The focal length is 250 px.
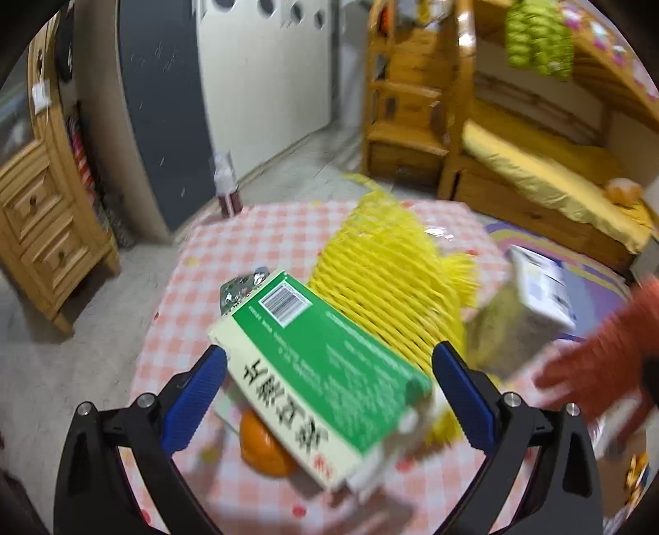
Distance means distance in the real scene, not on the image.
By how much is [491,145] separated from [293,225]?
1.17 meters

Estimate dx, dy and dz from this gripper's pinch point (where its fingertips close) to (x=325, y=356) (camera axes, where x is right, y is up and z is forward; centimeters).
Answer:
(-0.2, -1.0, 1.2)

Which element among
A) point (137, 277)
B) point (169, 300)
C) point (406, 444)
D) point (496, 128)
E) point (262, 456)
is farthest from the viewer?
point (496, 128)

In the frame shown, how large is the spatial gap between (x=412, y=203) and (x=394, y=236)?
21.9 centimetres

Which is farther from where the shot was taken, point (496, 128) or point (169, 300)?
point (496, 128)

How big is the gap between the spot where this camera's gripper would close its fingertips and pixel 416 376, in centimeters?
5.1

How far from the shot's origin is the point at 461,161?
1012 millimetres

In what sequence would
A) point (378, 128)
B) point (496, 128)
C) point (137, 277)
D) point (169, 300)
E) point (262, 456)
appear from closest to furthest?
1. point (262, 456)
2. point (169, 300)
3. point (137, 277)
4. point (378, 128)
5. point (496, 128)

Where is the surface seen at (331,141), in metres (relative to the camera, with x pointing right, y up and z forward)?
(0.026, 1.137, 1.889)

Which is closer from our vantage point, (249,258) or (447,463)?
(447,463)

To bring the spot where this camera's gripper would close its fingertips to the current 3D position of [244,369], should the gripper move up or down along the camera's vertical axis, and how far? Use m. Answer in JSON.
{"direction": "down", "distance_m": 0.023}

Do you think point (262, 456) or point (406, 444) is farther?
point (262, 456)

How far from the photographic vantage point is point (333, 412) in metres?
0.12

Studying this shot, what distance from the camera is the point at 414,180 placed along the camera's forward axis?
129.7cm

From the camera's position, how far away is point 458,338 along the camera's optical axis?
0.480 ft

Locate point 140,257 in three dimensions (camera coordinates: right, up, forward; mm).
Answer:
(-874, 95, 939)

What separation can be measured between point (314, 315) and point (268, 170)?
155.8 cm

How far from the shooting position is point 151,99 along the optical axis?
57.1 centimetres

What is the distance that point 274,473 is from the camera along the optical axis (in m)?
0.13

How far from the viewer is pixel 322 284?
20.1 cm

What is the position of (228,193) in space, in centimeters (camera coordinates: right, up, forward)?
(-14.0, 11.9, 32.1)

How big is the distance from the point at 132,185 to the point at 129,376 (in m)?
0.75

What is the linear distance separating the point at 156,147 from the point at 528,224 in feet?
5.82

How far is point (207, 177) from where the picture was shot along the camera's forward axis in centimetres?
102.8

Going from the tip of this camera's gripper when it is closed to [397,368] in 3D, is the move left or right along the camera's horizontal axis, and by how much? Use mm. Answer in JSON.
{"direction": "right", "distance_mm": 38}

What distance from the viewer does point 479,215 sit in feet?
3.72

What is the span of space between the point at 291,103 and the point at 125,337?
167.9cm
